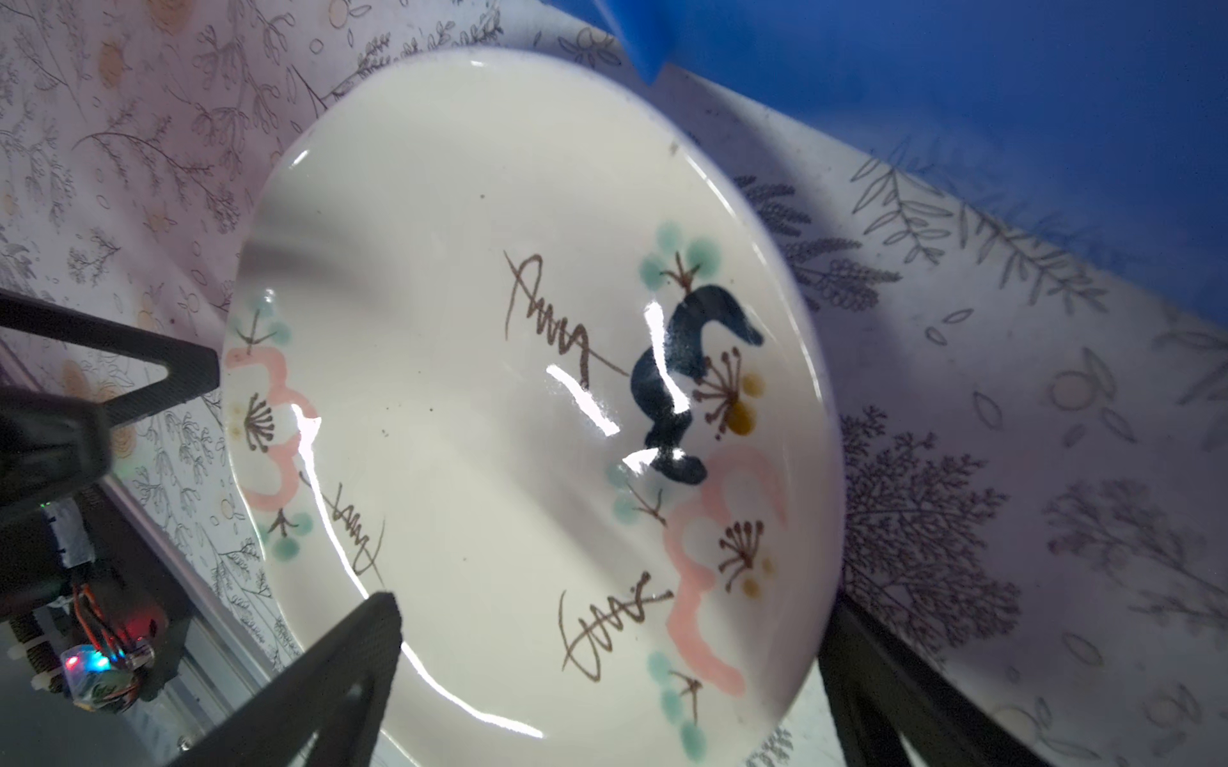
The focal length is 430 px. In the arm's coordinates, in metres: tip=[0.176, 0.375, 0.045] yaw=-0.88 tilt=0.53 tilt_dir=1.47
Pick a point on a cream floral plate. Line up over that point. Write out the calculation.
Cream floral plate: pixel (504, 411)
Spot straight below the gripper: (638, 560)
Gap right in the image: about -0.041 m
Gap up in the image: about 0.037 m
Image right, in the arm's axes = (cos(yaw), sin(yaw)) = (cos(-0.88), sin(-0.88)) = (0.637, -0.771)
Image up, in the arm's axes = (-sin(yaw), cos(yaw)) = (0.771, 0.637)
Move = gap right * image right + gap up * image up = -0.041 * (0.637, -0.771) + 0.037 * (0.771, 0.637) = (0.002, 0.055) m
Target = tip + move = (0.176, 0.375) + (0.002, 0.055) = (0.178, 0.430) m
Length of the move = sqrt(0.002^2 + 0.055^2) = 0.055 m
Lined up already (within 0.02 m)? 0.055 >= 0.02, so no
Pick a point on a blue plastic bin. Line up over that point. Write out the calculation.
Blue plastic bin: pixel (963, 99)
Spot straight below the gripper: (638, 560)
Gap right in the image: about 0.066 m
Gap up in the image: about 0.101 m
Image right, in the arm's axes = (cos(yaw), sin(yaw)) = (cos(-0.88), sin(-0.88)) = (0.637, -0.771)
Image up, in the arm's axes = (-sin(yaw), cos(yaw)) = (0.771, 0.637)
Move = gap right * image right + gap up * image up = 0.066 * (0.637, -0.771) + 0.101 * (0.771, 0.637) = (0.120, 0.013) m
Target = tip + move = (0.176, 0.375) + (0.120, 0.013) = (0.296, 0.388) m
Length of the move = sqrt(0.120^2 + 0.013^2) = 0.121 m
Lined up already (within 0.02 m)? 0.121 >= 0.02, so no
